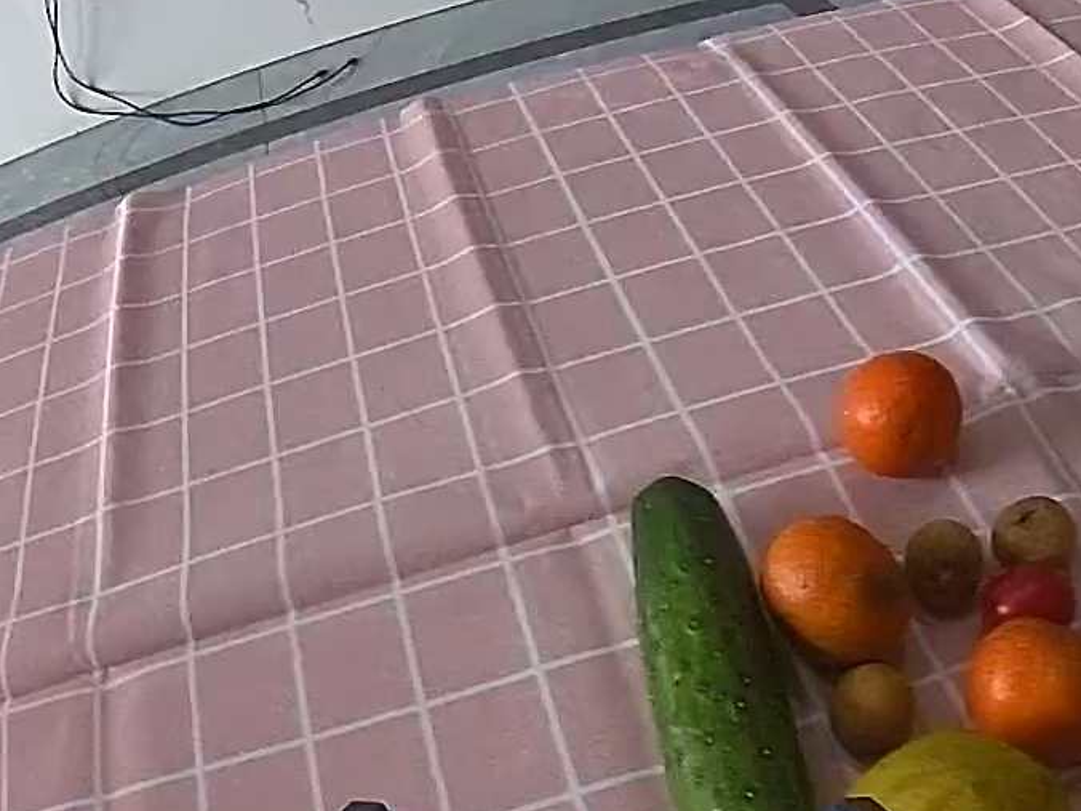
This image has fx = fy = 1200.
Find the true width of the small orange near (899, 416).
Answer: 4.2 cm
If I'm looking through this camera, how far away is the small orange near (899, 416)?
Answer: 37.8 cm
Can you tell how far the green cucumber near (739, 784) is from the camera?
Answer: 30.0 cm
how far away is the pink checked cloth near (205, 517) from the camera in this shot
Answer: 44.5 cm
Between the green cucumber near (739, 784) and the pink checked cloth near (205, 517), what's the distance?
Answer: 24.8 cm
